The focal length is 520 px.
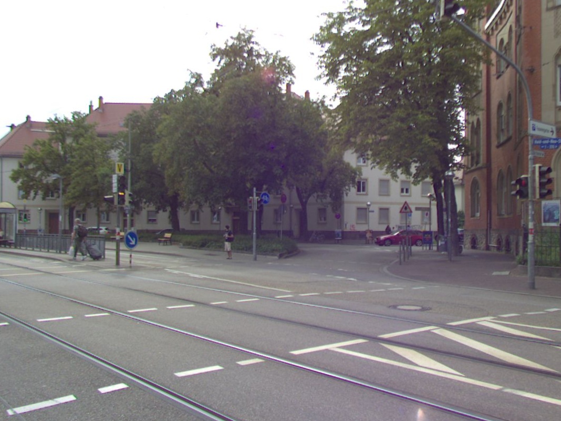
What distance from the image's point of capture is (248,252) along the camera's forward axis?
29646 mm

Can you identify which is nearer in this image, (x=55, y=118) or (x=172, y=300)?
(x=172, y=300)

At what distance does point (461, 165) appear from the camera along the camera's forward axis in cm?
2535

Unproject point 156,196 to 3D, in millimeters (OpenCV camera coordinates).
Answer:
(-10436, -1176, 44922)

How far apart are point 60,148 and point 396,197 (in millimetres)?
40265

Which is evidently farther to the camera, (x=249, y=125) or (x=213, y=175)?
(x=213, y=175)

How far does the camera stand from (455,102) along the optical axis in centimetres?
2200

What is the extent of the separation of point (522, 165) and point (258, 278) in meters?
12.9

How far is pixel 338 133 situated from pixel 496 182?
37.4 feet

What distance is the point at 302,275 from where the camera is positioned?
17.5 metres

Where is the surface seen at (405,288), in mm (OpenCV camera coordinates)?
(3209, 1960, 13350)

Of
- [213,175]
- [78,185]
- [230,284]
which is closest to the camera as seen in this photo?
[230,284]

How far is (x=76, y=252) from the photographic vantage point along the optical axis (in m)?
22.6

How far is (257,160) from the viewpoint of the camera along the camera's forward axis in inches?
1154

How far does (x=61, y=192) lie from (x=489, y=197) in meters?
49.3

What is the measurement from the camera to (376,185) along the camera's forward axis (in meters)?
56.2

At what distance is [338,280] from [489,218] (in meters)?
19.5

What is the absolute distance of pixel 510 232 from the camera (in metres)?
26.9

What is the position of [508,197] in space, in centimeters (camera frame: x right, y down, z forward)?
(1245, -70, 2812)

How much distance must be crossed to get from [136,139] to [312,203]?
68.3 feet

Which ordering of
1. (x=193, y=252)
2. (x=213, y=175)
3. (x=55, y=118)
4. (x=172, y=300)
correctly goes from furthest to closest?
(x=55, y=118), (x=193, y=252), (x=213, y=175), (x=172, y=300)

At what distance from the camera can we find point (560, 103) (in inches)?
810
